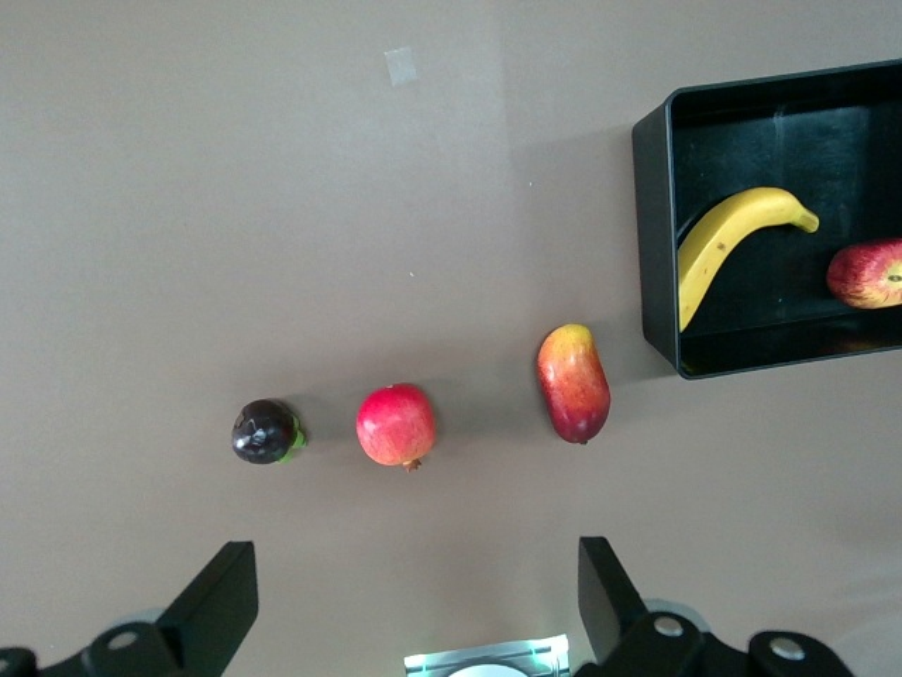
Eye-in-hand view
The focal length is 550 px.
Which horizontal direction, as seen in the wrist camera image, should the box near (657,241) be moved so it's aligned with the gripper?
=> Left
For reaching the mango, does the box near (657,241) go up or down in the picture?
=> Down
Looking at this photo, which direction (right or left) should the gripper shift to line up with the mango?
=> Right
